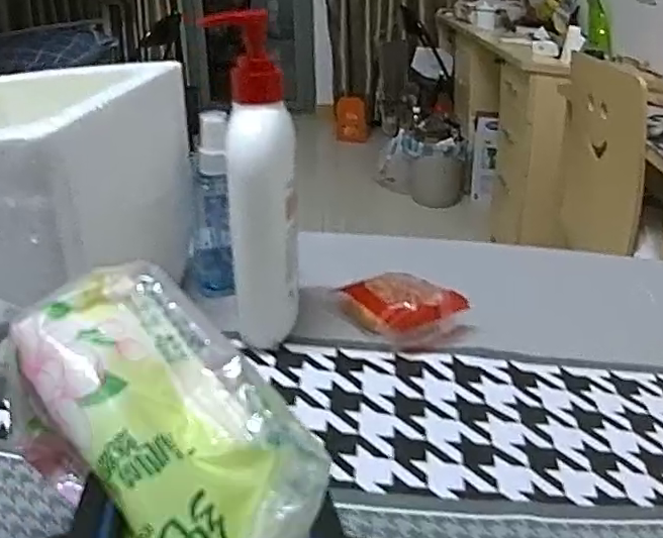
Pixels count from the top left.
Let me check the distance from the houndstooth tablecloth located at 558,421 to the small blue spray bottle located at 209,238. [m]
That's roughly 0.26 m.

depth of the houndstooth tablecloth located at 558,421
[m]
That's 0.33 m.

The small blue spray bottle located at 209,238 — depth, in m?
Roughly 0.42 m.

